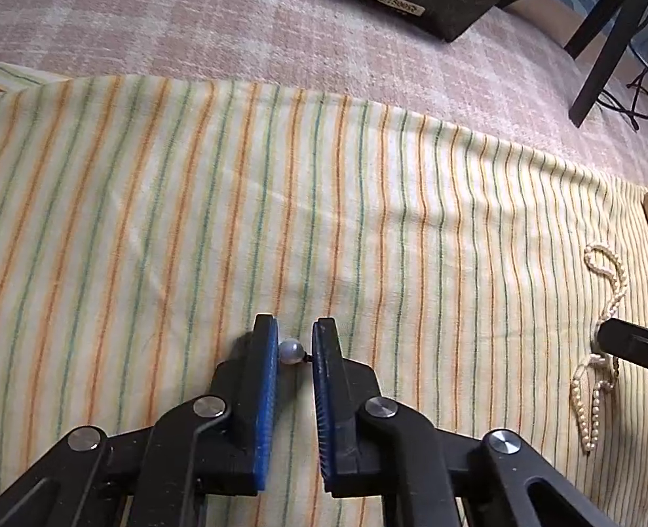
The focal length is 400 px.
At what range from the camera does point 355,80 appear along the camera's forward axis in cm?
17.3

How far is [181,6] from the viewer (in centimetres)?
15.2

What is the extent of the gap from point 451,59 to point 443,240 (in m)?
0.12

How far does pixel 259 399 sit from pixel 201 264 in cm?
5.5

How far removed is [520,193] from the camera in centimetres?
19.0

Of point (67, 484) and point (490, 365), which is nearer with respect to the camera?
point (67, 484)

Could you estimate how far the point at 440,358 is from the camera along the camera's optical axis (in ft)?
0.48

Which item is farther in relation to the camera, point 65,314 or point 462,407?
point 462,407

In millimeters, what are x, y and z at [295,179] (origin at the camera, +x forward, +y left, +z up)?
(145, 10, 30)

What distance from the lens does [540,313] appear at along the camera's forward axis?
17.2cm

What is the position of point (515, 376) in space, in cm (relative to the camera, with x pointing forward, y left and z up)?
(15.7, -8.3, -5.0)

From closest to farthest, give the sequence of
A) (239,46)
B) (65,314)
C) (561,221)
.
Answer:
(65,314)
(239,46)
(561,221)

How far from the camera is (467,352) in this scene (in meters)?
0.15

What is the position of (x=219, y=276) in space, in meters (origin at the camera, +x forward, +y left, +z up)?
(0.126, 0.033, -0.005)

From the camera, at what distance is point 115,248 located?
11.5 centimetres

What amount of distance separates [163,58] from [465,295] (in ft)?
0.52

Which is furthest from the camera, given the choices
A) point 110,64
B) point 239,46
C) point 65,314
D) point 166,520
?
point 239,46

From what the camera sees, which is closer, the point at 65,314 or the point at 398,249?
the point at 65,314

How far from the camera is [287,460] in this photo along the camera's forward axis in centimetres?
11.7

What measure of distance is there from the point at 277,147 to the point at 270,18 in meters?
0.08

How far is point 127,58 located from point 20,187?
0.229ft

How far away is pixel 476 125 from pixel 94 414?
21.4 centimetres

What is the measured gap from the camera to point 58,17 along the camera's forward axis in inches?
5.04
